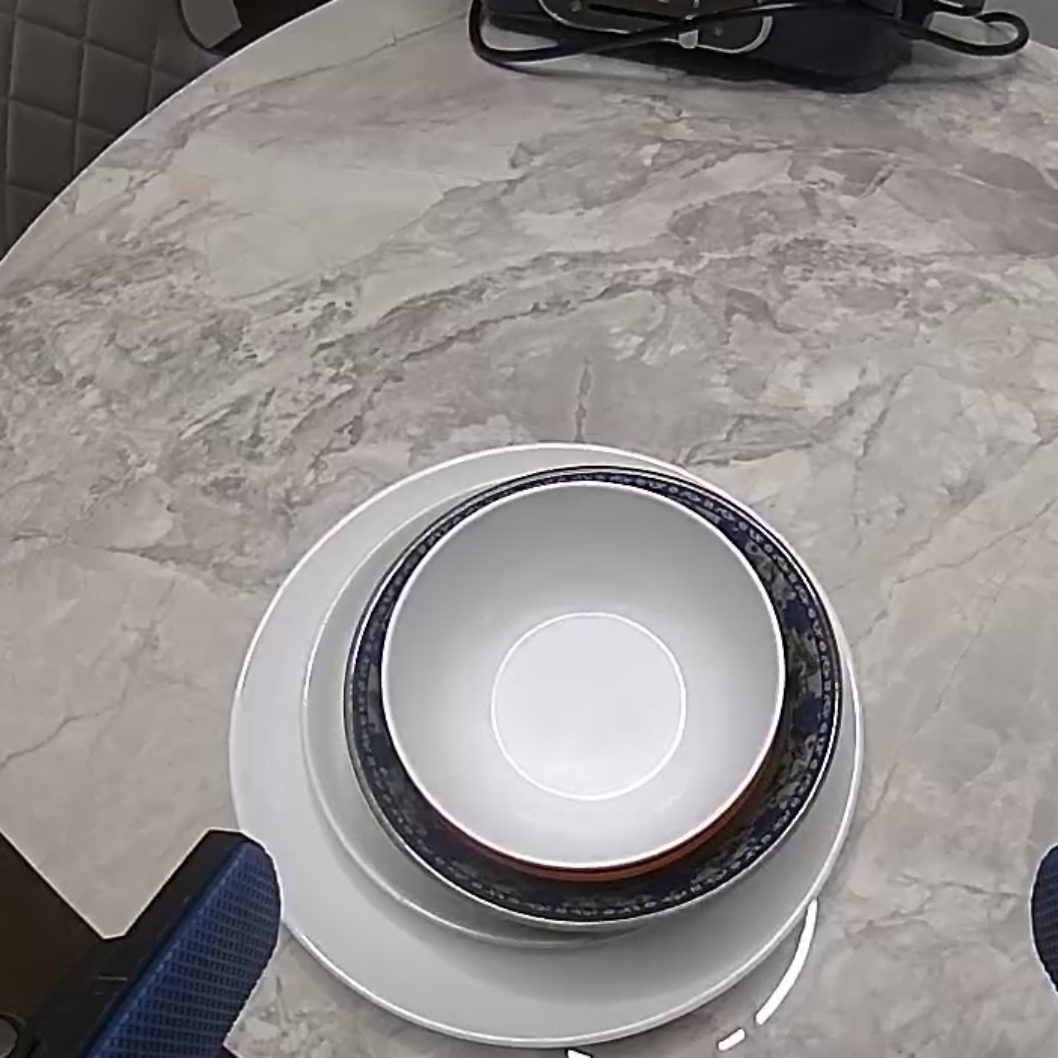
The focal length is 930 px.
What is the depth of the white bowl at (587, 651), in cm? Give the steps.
Physical size: about 11.2 cm
Opposite edges: (382, 675), (782, 675)
Apparent size = 782 - 382 = 400 px
Depth = focal length * physical size / apparent size = 930 * 11.2 / 400 = 26.0 cm
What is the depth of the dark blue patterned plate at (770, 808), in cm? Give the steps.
Physical size: about 13.3 cm
Opposite edges: (427, 529), (758, 859)
Apparent size = sqrt((758 - 427)^2 + (859 - 529)^2) = 467 px
Depth = focal length * physical size / apparent size = 930 * 13.3 / 467 = 26.5 cm
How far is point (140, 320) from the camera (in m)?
0.44
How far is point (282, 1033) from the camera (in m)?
0.28
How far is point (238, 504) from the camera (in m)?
0.38
